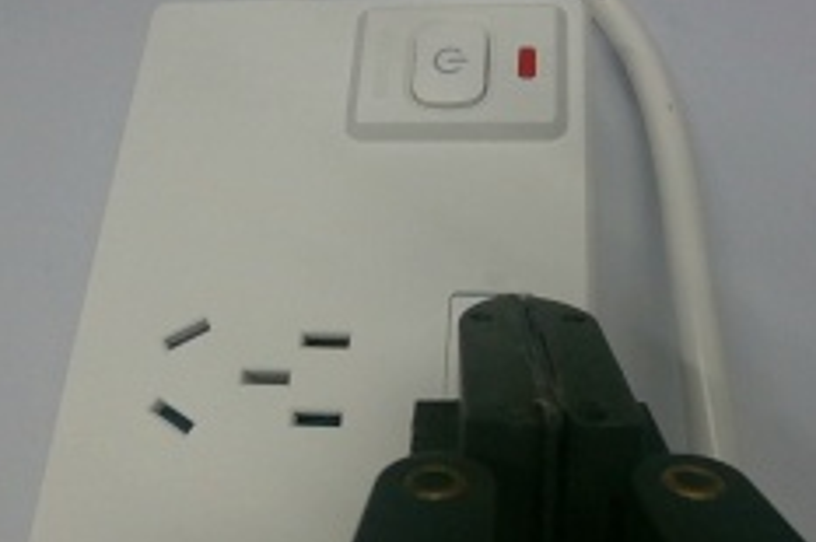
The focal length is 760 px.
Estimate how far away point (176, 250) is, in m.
0.130
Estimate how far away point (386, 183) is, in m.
0.130
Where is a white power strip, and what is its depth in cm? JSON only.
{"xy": [348, 190], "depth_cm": 13.1}
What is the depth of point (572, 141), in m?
0.129
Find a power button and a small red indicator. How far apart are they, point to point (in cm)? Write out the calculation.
Power button: pixel (453, 54), depth ≈ 13.5 cm
Small red indicator: pixel (523, 50), depth ≈ 13.4 cm
Difference in the image plane ≈ 1.2 cm
Depth difference = 13.5 - 13.4 = 0.1 cm
Straight-line distance = √(difference in the image plane² + depth difference²) = √(1.2² + 0.1²) = 1.2 cm
